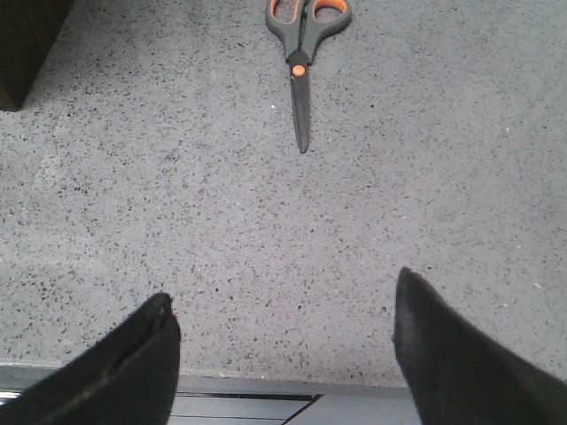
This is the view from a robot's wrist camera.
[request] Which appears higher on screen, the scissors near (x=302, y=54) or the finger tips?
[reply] The scissors near (x=302, y=54).
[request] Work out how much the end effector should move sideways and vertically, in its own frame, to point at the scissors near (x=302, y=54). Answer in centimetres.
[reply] Right 1.3 centimetres / up 5.8 centimetres.
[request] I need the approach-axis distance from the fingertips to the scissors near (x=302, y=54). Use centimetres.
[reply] 29.7 centimetres.
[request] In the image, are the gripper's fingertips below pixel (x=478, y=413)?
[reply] No.
